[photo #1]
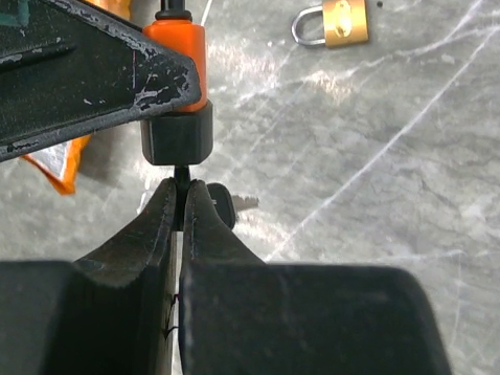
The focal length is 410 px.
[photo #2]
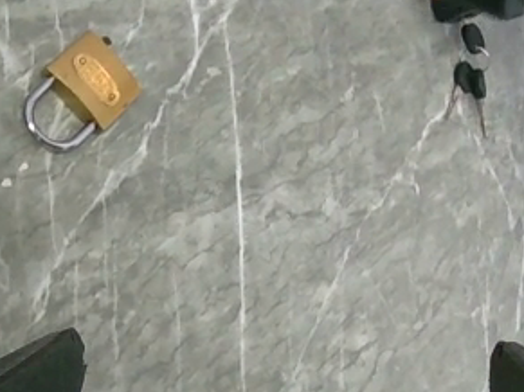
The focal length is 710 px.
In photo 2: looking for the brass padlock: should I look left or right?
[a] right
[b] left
[b] left
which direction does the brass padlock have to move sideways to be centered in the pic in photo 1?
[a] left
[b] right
[a] left
